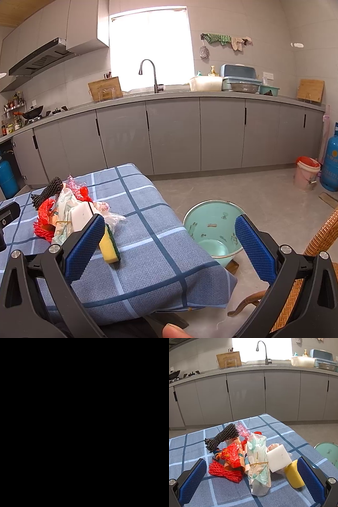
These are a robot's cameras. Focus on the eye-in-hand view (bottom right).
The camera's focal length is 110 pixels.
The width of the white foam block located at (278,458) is 0.06 meters.
